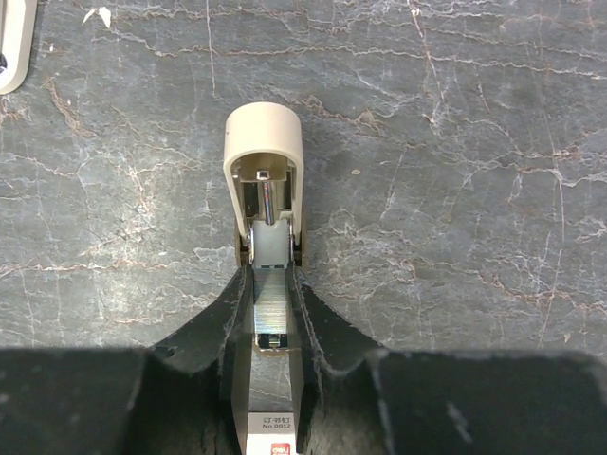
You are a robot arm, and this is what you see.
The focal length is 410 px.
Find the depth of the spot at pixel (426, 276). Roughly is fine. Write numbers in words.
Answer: Seven inches
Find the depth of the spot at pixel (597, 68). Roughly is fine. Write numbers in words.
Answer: Seven inches
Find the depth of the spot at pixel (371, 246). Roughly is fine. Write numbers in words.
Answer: Seven inches
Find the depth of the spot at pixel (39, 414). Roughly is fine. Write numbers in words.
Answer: One inch
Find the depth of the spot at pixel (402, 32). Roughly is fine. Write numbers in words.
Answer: Seven inches
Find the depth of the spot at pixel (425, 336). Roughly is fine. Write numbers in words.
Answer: Seven inches
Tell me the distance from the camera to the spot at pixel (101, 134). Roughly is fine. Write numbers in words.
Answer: Seven inches
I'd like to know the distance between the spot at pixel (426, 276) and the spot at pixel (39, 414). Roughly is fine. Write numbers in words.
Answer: Seven inches
